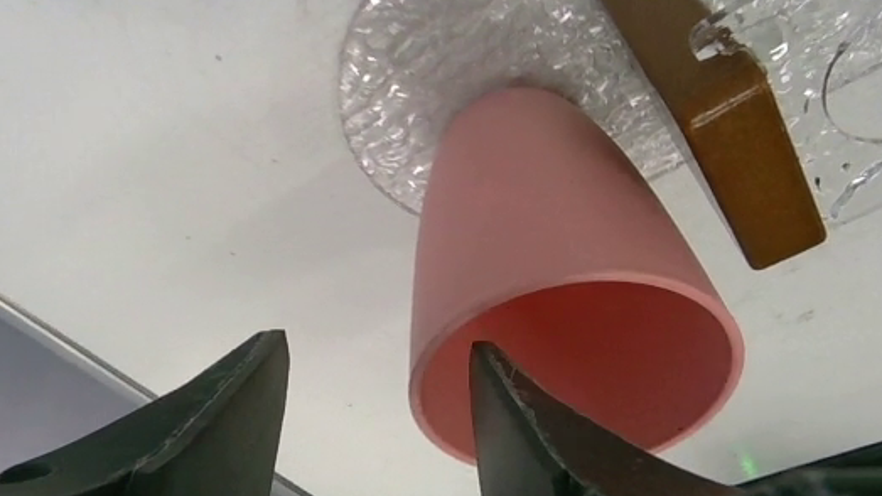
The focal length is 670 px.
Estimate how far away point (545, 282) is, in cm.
13.4
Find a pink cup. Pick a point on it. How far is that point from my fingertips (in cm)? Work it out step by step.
Where the fingertips would meet: pixel (375, 352), depth ≈ 14.9 cm
Pink cup: pixel (553, 258), depth ≈ 13.9 cm
Forward = object depth - fingertip depth = 13.9 - 14.9 = -1.0 cm
Right of the fingertips ≈ 3.8 cm
Down from the fingertips ≈ -2.1 cm
Total distance = sqrt(forward^2 + right^2 + down^2) = sqrt((-1.0)^2 + 3.8^2 + (-2.1)^2) = 4.5 cm
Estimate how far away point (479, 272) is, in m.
0.15
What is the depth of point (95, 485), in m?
0.07
